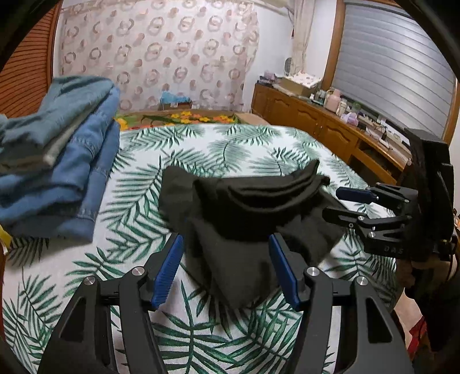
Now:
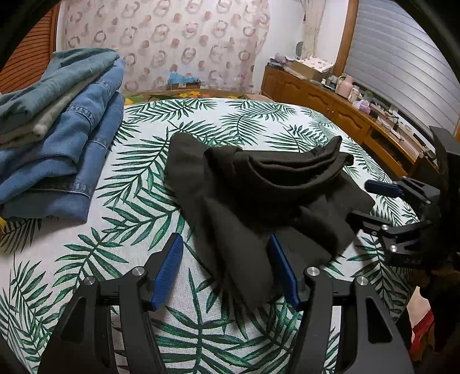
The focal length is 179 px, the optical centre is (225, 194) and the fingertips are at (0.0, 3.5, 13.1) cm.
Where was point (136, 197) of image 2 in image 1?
[135, 221]
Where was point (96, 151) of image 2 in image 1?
[98, 180]
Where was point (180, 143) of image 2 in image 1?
[172, 175]
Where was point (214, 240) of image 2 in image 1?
[202, 256]
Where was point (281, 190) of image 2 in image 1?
[258, 213]
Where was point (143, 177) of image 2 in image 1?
[140, 203]
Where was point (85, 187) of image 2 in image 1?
[90, 212]
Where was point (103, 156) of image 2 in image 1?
[103, 184]
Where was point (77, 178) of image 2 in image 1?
[83, 204]
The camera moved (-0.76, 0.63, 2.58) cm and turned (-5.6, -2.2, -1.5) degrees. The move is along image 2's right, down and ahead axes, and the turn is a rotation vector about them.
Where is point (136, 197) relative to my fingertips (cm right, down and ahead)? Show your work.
Same point in image 1: (135, 221)
Lens distortion: too large to triangulate
Depth ~ 14.0 cm
Right of the camera ~ -7.6 cm
Down from the camera ~ 0.3 cm
Offset = (right, down, depth) - fingertips = (-7.6, 0.3, 14.0) - (0.0, 3.5, 13.1) = (-7.6, -3.2, 0.9) cm
Between the fingers? no
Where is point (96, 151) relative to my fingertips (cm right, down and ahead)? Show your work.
Same point in image 1: (98, 180)
Lens distortion: too large to triangulate
Depth ~ 14.3 cm
Right of the camera ~ -13.1 cm
Down from the camera ~ -4.3 cm
Offset = (right, down, depth) - fingertips = (-13.1, -4.3, 14.3) - (0.0, 3.5, 13.1) = (-13.1, -7.8, 1.2) cm
Between the fingers? no
